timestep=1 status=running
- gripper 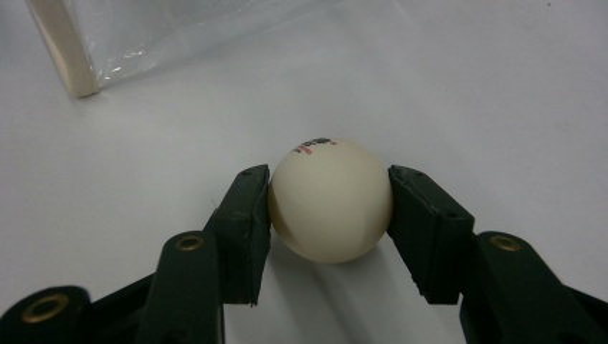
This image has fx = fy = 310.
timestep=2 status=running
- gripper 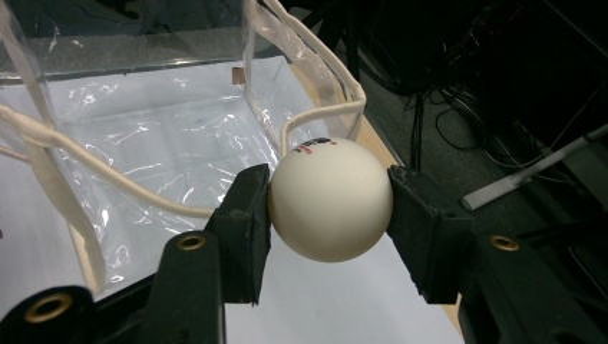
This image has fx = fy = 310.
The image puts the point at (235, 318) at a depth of 30.5 centimetres.
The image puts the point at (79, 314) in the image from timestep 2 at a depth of 5.1 centimetres.
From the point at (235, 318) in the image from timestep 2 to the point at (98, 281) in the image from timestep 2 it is 12.6 centimetres.
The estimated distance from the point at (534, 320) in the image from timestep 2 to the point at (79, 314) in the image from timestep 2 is 7.3 centimetres.
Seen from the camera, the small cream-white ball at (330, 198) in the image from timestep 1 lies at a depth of 7.1 centimetres.
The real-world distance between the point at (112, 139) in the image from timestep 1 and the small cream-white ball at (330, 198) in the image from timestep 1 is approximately 10.3 centimetres.
